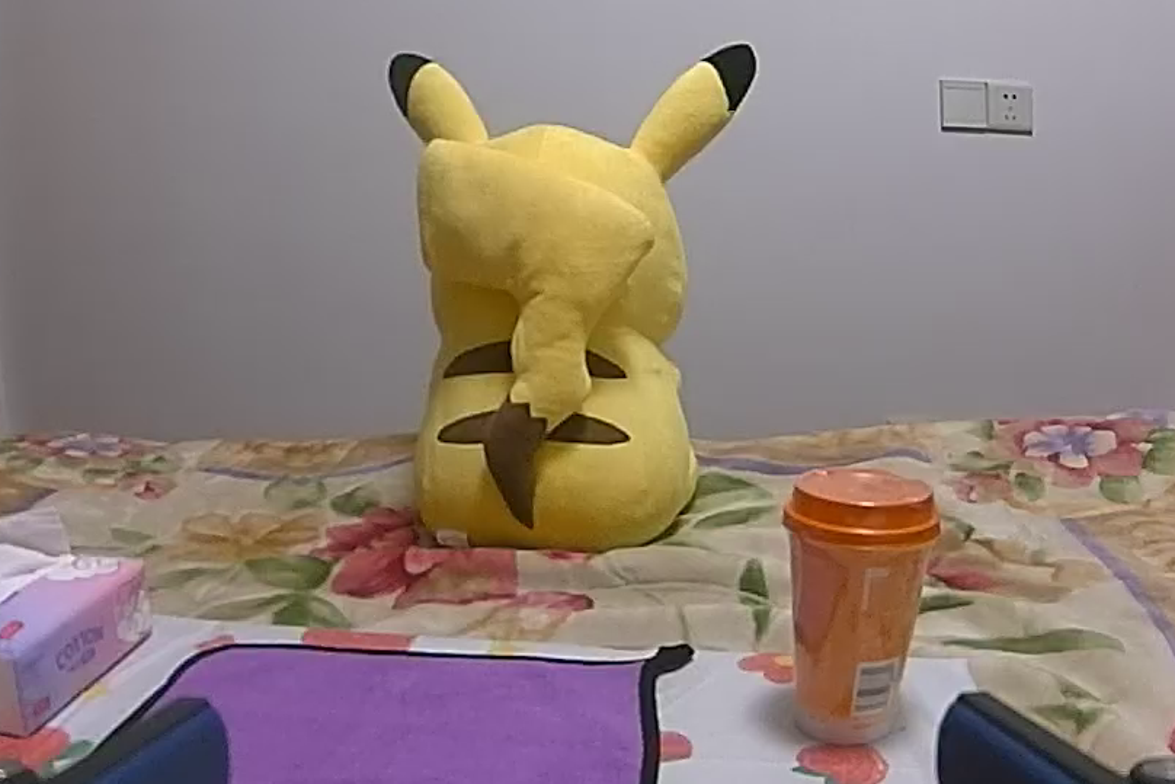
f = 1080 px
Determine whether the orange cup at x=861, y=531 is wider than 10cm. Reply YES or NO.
NO
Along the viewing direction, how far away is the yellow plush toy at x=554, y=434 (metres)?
The yellow plush toy at x=554, y=434 sits about 0.863m away.
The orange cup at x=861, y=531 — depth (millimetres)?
It's 514mm away.
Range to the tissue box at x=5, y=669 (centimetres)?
52.3cm or so.
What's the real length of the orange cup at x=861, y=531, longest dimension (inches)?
5.7in or so.
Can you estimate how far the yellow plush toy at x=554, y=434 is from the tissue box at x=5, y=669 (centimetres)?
The distance is about 46.9cm.
